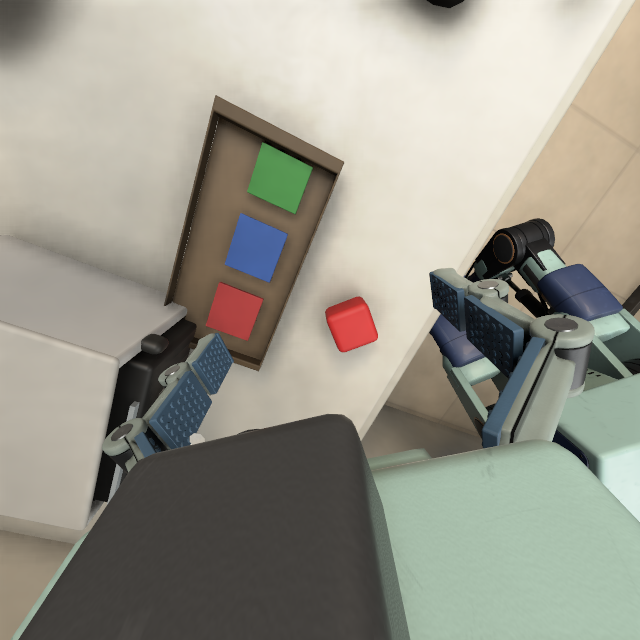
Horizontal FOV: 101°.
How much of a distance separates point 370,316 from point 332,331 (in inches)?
1.79

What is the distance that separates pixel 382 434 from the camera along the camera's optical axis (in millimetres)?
1120

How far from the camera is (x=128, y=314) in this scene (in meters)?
0.243

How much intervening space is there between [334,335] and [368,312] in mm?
46

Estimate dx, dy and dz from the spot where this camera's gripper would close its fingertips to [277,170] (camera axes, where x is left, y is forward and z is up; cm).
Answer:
(4.2, 7.5, 14.0)

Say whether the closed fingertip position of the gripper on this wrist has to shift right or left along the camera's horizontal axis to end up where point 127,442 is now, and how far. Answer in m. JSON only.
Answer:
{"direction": "left", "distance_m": 0.077}

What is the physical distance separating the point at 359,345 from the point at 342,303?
0.053 meters

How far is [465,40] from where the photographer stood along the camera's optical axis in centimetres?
24.2

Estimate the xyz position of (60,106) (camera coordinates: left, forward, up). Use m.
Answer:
(0.241, 0.246, 0.199)

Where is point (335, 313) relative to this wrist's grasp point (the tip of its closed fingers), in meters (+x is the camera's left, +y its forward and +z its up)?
(-0.015, 0.122, 0.007)

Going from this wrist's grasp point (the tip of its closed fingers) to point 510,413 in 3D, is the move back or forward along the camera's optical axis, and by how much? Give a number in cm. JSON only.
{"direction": "back", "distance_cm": 10.5}

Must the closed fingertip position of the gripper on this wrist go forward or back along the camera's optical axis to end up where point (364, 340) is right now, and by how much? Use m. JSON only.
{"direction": "forward", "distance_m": 0.129}

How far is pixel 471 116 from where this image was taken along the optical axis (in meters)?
0.263

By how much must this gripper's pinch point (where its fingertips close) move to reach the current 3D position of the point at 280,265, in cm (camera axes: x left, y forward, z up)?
(4.5, 11.5, 5.9)

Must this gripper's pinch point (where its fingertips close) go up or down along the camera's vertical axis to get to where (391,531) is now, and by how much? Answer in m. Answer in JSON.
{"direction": "down", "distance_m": 0.031}

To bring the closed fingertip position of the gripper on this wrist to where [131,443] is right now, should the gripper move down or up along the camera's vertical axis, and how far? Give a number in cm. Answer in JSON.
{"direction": "down", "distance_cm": 4.8}

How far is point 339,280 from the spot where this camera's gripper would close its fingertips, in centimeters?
15.3

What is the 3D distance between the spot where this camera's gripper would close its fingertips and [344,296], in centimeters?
15.6

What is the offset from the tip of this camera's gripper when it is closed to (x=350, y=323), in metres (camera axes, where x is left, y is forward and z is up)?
(-0.031, 0.121, -0.004)

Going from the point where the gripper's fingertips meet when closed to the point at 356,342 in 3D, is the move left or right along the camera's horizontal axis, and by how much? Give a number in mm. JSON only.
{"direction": "right", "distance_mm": 39}
